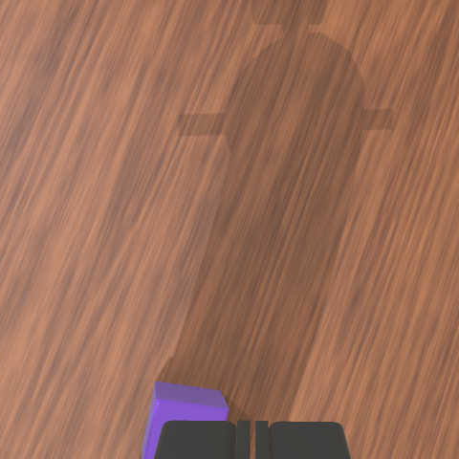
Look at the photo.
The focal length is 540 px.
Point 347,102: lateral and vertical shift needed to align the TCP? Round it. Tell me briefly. Shift it 6cm to the right and 5cm up.
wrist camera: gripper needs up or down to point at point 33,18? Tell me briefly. Should be up.
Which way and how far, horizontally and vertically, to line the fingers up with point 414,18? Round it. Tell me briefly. 11cm to the right and 11cm up, roughly.
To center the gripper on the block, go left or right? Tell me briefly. Left.
